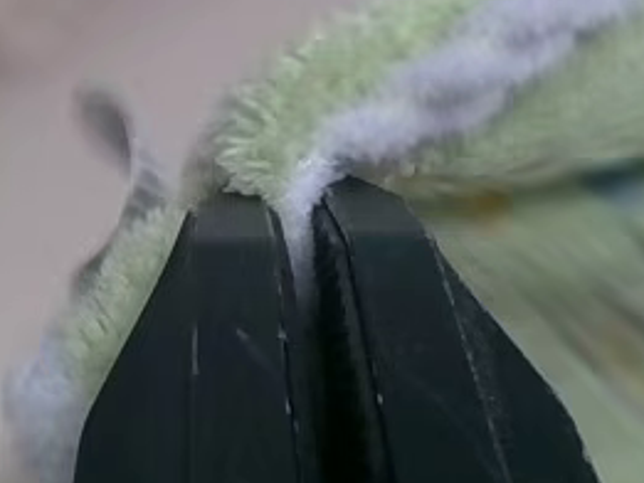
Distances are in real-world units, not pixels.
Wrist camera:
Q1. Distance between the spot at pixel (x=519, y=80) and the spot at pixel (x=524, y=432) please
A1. 0.050 m

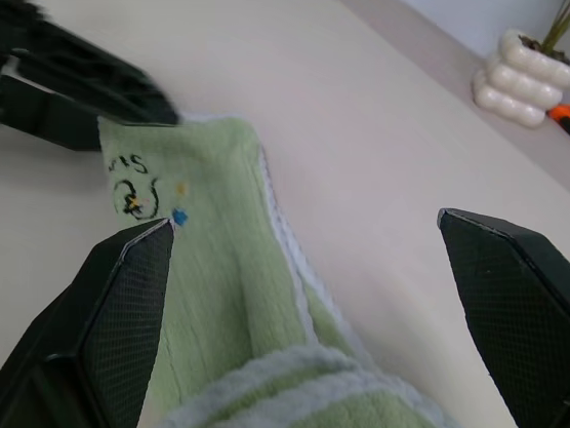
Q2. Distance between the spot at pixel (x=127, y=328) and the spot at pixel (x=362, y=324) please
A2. 0.144 m

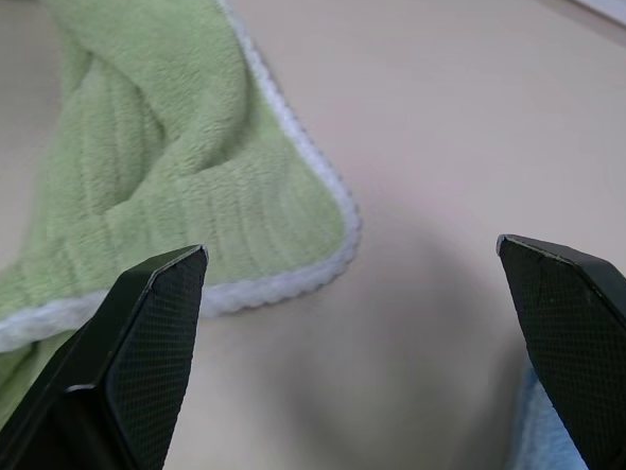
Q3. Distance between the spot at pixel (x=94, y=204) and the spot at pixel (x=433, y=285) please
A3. 0.140 m

